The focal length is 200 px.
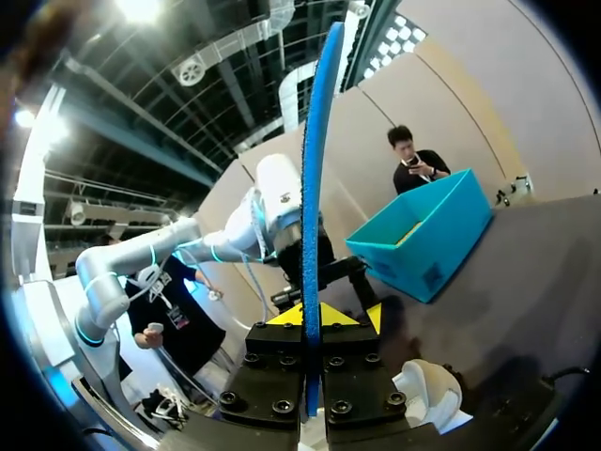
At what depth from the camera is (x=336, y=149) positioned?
1.798m

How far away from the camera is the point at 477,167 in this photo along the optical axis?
1452 mm

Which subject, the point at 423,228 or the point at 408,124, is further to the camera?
the point at 408,124

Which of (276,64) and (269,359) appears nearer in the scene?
(269,359)

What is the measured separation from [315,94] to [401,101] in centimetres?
208.7

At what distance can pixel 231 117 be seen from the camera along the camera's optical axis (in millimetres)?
4608

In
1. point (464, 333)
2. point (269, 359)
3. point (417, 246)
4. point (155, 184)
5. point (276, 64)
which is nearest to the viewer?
point (269, 359)

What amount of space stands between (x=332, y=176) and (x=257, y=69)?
409.8 centimetres

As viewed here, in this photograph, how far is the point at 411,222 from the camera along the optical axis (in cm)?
70.0

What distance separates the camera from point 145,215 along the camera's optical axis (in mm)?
4634

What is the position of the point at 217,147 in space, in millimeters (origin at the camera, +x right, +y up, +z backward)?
(-3008, 2590, -5259)

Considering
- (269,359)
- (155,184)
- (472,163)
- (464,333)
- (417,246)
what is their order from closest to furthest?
(269,359) < (464,333) < (417,246) < (472,163) < (155,184)

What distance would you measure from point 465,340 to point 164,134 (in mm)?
5728

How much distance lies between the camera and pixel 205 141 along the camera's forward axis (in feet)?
15.486

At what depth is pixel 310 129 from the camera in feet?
0.230

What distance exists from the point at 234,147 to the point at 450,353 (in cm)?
657.2

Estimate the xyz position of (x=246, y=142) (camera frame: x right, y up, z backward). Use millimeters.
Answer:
(-2076, 2733, -5417)

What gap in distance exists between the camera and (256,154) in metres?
1.645

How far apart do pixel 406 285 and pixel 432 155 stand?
1388mm

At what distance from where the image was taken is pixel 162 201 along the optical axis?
509.2cm

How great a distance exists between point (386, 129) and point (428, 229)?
5.680ft

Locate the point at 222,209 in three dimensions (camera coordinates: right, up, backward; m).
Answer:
(-0.894, 0.205, -1.776)
